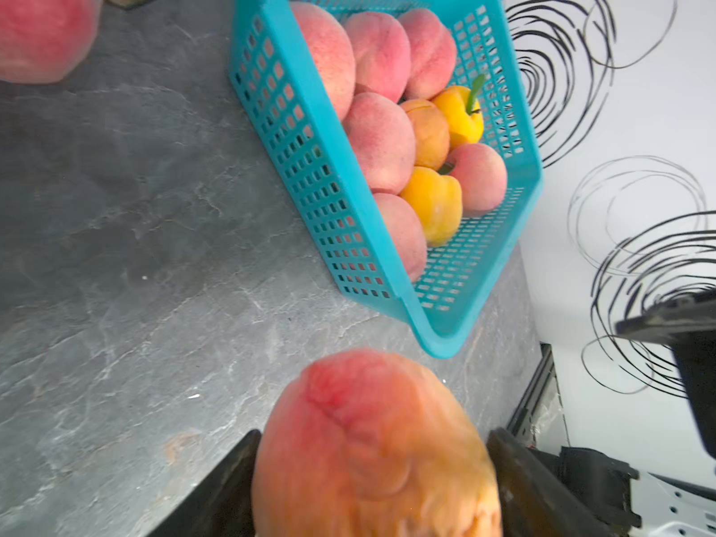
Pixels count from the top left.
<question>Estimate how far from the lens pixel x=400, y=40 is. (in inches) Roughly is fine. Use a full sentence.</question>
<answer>The range from the camera to pixel x=400, y=40 is 10 in.</answer>
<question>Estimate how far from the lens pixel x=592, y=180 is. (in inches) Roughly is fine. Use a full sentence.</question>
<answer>The range from the camera to pixel x=592, y=180 is 21 in.</answer>
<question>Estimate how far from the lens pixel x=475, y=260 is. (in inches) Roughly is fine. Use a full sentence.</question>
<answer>The range from the camera to pixel x=475, y=260 is 10 in.</answer>
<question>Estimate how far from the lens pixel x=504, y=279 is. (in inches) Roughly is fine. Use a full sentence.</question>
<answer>The range from the camera to pixel x=504, y=279 is 21 in.</answer>
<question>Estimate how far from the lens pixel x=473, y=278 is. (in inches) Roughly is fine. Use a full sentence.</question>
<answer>The range from the camera to pixel x=473, y=278 is 10 in.</answer>
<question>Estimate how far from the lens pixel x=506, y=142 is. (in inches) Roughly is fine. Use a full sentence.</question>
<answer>The range from the camera to pixel x=506, y=142 is 16 in.</answer>
